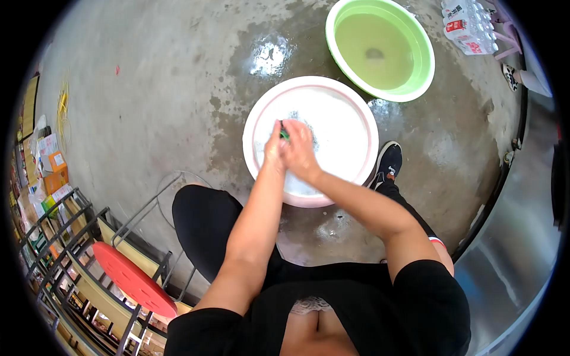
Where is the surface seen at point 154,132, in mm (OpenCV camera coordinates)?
(-534, -207, 562)

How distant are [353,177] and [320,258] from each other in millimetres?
500

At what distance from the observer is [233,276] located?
0.905 feet

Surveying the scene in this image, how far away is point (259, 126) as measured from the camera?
473 mm

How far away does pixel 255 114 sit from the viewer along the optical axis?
418 millimetres

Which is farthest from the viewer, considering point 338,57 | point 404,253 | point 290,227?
point 290,227

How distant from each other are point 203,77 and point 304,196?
0.505 m

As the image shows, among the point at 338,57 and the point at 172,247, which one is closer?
the point at 338,57

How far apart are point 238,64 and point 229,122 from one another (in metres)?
0.196

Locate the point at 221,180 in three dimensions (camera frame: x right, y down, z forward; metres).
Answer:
(-0.245, -0.016, 0.642)

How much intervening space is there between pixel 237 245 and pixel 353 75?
1.531 feet

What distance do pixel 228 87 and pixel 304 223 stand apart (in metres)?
0.573

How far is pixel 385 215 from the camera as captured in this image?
0.993 ft

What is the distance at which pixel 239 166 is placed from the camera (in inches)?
24.32

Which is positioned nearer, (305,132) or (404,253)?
(404,253)

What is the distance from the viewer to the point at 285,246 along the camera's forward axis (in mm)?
759

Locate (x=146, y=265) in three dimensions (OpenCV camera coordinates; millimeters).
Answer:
(-777, 447, 699)

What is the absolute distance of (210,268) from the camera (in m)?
0.407

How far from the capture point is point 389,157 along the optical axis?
53.6cm

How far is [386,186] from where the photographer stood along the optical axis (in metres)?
0.510

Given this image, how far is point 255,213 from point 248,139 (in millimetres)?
199

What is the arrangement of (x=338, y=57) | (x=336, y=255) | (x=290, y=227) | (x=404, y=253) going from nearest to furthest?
(x=404, y=253)
(x=338, y=57)
(x=290, y=227)
(x=336, y=255)
